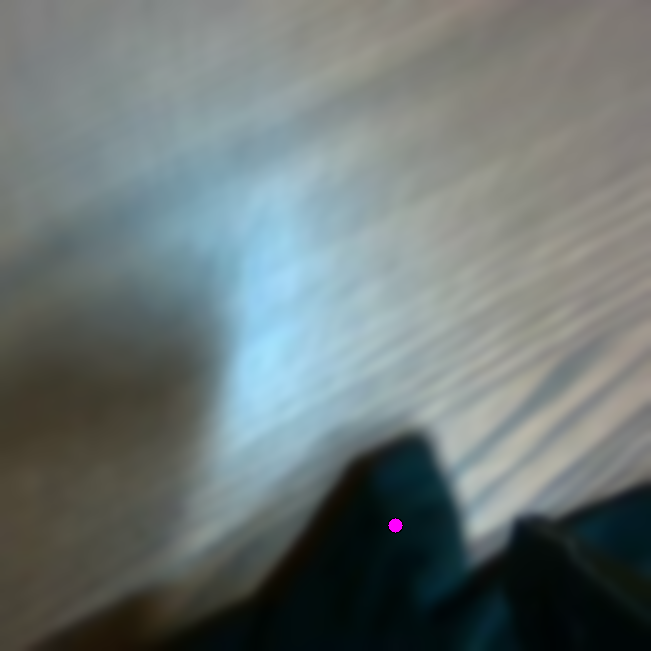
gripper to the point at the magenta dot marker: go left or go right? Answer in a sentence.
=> To reach the point at the magenta dot marker, the hand has to go right.
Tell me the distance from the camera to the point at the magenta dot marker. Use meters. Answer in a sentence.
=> In camera coordinates, the point at the magenta dot marker has a depth of 0.153 meters.
